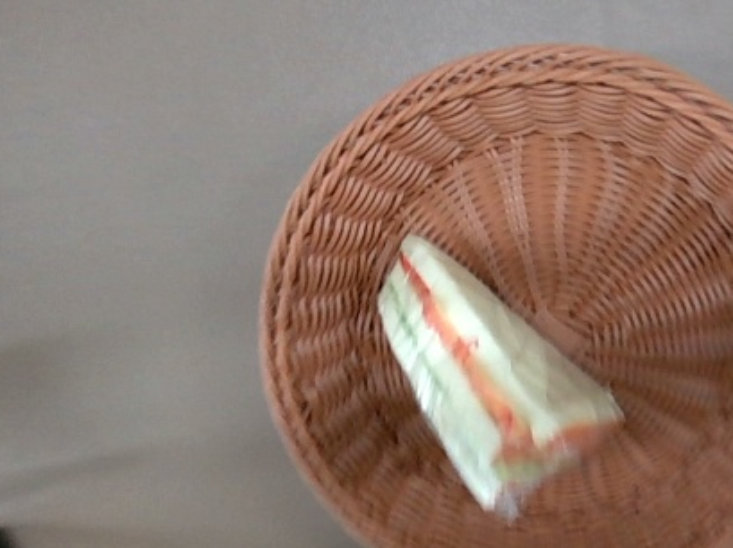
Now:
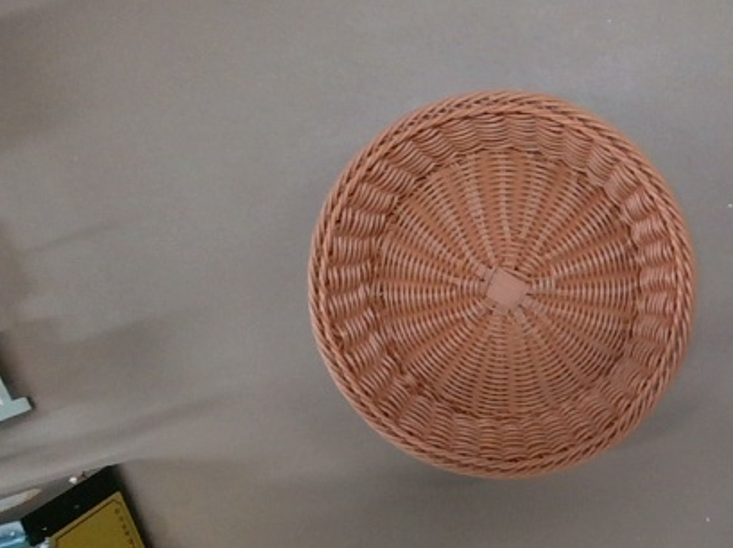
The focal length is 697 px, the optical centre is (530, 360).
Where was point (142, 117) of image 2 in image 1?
[19, 42]
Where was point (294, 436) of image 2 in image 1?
[245, 509]
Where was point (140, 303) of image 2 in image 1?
[28, 317]
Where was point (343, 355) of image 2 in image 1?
[308, 427]
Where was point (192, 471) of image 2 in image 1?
[106, 543]
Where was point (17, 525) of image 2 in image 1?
out of view
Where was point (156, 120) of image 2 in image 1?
[42, 50]
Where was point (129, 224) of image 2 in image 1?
[8, 204]
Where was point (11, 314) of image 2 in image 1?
out of view
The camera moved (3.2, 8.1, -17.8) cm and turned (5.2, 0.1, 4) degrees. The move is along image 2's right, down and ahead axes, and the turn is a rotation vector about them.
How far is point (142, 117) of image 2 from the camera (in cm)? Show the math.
Same point in image 1: (19, 42)
Lens distortion: small
With the camera's turn undone = (19, 42) rotated by (-5.2, -0.1, -4) degrees = (16, 150)
Parallax in x = 16 - 142 = -126 px
Pixels from centre = 16 - 530 = -514 px
Depth = (focal length · move right - pixels from centre · move ahead) / parallax = (697 · 3.2 - (-514) · (-17.8)) / (-126) = (2230.4 - 9149.2) / (-126) = -6918.8 / (-126) = 54.9 cm
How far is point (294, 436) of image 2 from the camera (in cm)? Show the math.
Same point in image 1: (245, 509)
Lens distortion: small
With the camera's turn undone = (245, 509) rotated by (-5.2, -0.1, -4) degrees = (250, 597)
Parallax in y = 597 - 436 = 161 px
Pixels from centre = 597 - 360 = 237 px
Depth = (focal length · move down - pixels from centre · move ahead) / parallax = (697 · 8.1 - 237 · (-17.8)) / 161 = (5645.7 - (-4218.6)) / 161 = 9864.3 / 161 = 61.3 cm
